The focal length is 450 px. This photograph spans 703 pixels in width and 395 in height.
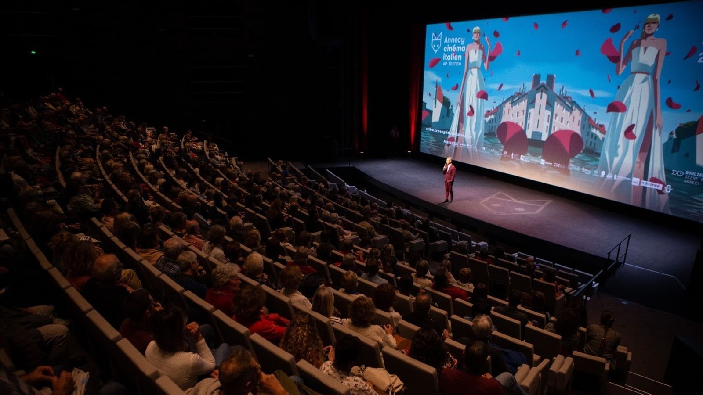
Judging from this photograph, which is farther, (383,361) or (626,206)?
(626,206)

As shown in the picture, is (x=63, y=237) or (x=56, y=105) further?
(x=56, y=105)

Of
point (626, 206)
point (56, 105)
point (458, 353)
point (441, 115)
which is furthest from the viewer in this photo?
point (441, 115)

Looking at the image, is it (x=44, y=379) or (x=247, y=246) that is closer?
(x=44, y=379)

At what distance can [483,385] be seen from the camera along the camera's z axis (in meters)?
2.45

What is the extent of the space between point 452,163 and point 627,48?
6032mm

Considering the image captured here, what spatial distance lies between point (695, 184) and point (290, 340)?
28.7ft

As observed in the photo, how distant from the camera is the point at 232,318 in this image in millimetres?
3055

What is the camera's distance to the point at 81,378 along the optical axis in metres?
2.17

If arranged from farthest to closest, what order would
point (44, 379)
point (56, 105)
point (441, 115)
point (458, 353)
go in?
1. point (441, 115)
2. point (56, 105)
3. point (458, 353)
4. point (44, 379)

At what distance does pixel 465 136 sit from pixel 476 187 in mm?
2237

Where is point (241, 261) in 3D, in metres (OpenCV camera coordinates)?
(-1.08, 0.63, 4.45)

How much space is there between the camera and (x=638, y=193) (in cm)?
926

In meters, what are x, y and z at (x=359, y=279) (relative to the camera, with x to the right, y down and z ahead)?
(0.07, 0.79, 4.37)

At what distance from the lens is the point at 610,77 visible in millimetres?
9359

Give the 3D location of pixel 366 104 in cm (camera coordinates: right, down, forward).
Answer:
(53, -338, 1641)

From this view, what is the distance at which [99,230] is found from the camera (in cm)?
444

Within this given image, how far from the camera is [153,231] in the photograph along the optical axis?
4.11m

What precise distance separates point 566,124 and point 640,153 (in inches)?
71.5

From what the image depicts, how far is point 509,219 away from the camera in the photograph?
9.50 meters

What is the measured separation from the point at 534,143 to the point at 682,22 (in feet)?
12.9

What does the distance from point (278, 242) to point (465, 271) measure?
6.74 ft

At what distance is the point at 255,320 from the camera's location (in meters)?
2.92
